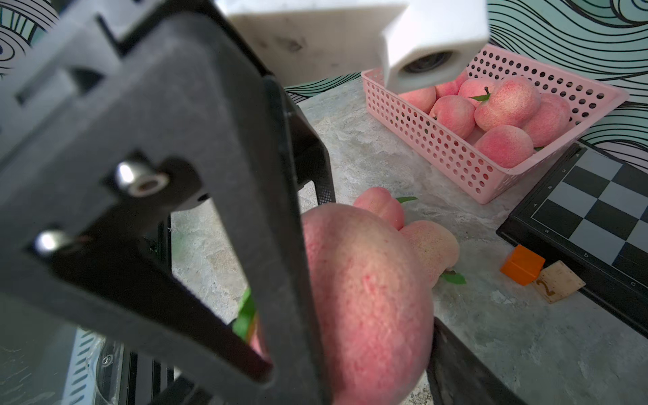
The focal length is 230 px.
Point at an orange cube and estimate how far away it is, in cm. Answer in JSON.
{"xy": [522, 265], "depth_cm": 27.0}
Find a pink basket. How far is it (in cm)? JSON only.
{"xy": [438, 147], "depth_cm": 37.3}
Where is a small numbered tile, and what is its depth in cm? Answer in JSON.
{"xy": [557, 281], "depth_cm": 25.4}
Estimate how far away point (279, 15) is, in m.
0.065
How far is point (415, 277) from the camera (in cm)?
8.3
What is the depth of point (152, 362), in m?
0.287
